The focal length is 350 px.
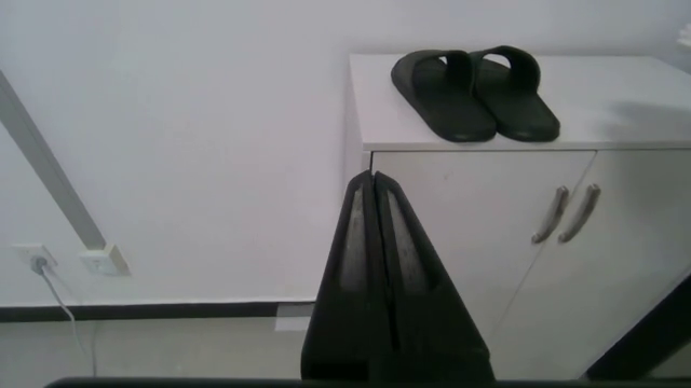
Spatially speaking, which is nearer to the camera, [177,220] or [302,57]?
[302,57]

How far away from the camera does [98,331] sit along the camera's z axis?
2.810ft

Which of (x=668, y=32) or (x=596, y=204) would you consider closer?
(x=596, y=204)

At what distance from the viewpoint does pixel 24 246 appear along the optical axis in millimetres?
714

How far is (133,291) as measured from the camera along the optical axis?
0.823 m

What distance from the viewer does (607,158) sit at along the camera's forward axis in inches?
13.71

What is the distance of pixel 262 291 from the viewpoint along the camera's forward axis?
850 mm

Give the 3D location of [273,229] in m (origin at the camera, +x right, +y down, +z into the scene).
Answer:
(-0.137, 0.066, 0.718)

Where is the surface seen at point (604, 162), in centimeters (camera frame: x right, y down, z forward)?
(26.7, -3.5, 35.0)

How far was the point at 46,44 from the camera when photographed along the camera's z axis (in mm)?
487

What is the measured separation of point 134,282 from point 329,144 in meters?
0.573

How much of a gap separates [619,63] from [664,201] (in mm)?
255

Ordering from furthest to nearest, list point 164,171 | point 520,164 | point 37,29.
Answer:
1. point 164,171
2. point 37,29
3. point 520,164

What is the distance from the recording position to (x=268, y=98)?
21.70 inches

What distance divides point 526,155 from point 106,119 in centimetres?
59.8

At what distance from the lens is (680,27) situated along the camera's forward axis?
20.99 inches

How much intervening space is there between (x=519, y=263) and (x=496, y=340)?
199mm

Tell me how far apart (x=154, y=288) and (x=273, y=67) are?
607mm

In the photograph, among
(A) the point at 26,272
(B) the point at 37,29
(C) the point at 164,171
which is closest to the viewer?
(B) the point at 37,29

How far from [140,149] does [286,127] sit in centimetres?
24.9

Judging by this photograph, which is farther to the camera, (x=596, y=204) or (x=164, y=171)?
(x=164, y=171)

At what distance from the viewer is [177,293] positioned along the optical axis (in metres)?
0.837

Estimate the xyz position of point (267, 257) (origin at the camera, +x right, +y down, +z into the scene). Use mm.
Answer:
(-161, 132, 772)
